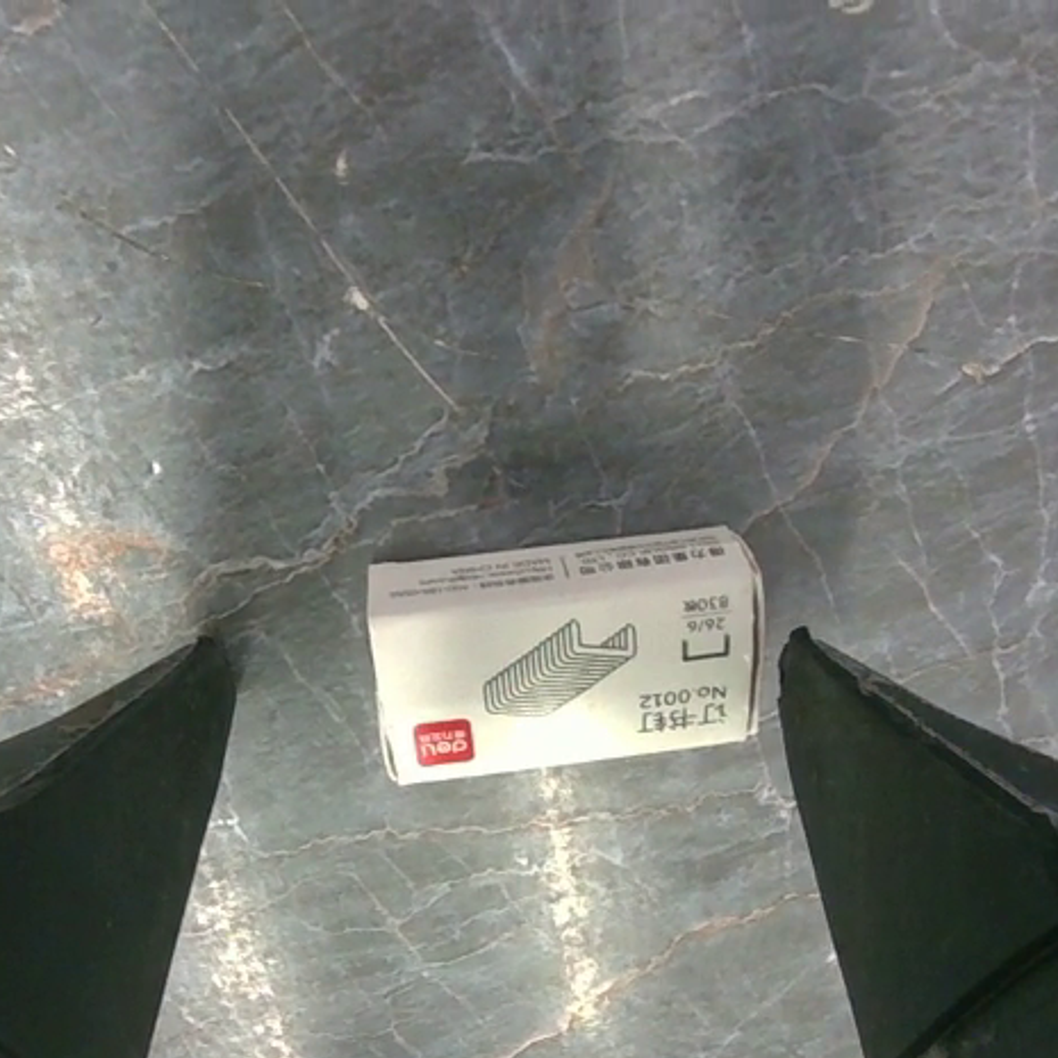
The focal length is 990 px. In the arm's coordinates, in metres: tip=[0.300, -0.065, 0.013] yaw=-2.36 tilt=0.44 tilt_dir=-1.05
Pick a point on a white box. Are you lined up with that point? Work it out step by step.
White box: at (567, 654)
Where the gripper would land: (501, 659)
Offset right in the image ≈ 0.009 m
Offset up in the image ≈ 0.006 m
Image right, in the arm's axes = (cos(yaw), sin(yaw)) = (cos(-2.36), sin(-2.36)) = (-0.710, -0.704)
Image up, in the arm's axes = (-sin(yaw), cos(yaw)) = (0.704, -0.710)
Move = offset right × image right + offset up × image up = 0.009 × (-0.710, -0.704) + 0.006 × (0.704, -0.710) = (-0.002, -0.011) m
New position = tip + move = (0.300, -0.065) + (-0.002, -0.011) = (0.298, -0.076) m
Length of the move = √((-0.002)² + (-0.011)²) = 0.011 m
Lined up (within 0.02 m)? 0.011 < 0.02, so yes
